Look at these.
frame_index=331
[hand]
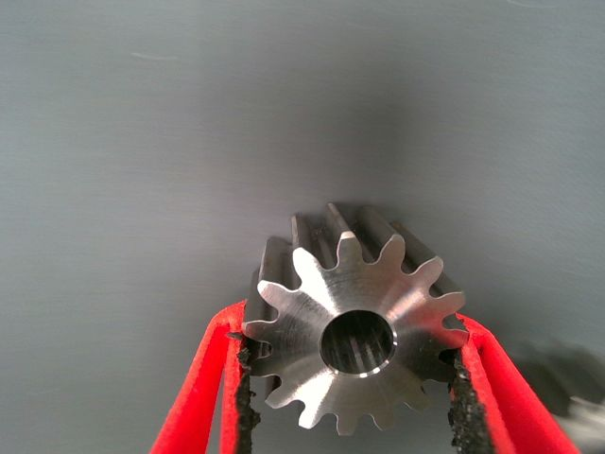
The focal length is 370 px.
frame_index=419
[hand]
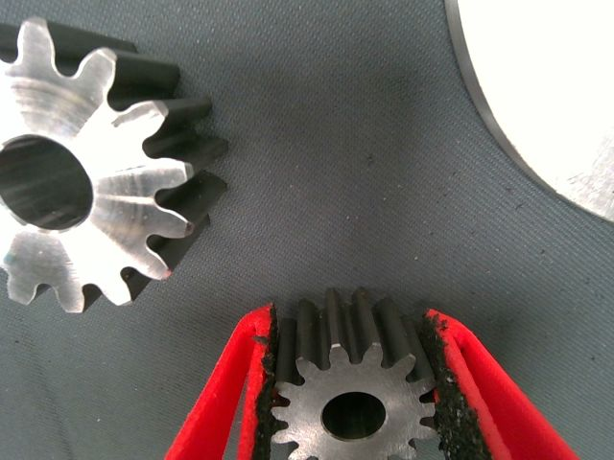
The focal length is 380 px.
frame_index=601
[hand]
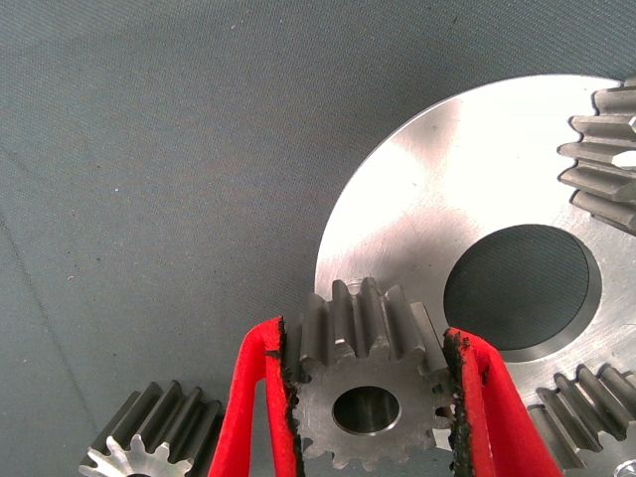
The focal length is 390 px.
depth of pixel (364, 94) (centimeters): 12.5
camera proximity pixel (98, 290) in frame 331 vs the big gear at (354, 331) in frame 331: big gear at (354, 331) in frame 331
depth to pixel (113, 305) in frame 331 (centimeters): 11.8
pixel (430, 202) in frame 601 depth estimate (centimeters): 12.4
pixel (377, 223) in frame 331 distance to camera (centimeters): 8.5
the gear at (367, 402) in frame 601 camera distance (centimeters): 9.1
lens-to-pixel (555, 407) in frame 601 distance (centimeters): 13.4
